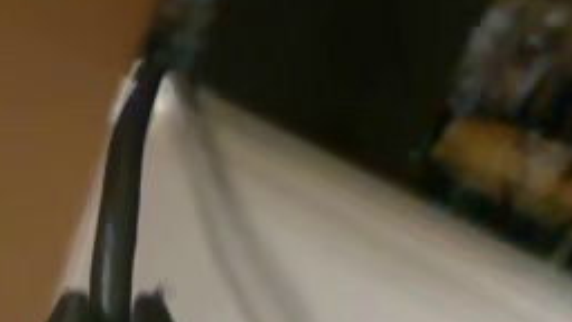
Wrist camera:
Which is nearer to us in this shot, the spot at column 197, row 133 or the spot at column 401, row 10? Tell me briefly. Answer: the spot at column 197, row 133
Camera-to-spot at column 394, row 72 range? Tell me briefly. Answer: About 719 mm from the camera.
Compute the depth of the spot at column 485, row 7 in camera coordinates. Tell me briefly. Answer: Maybe 685 mm.
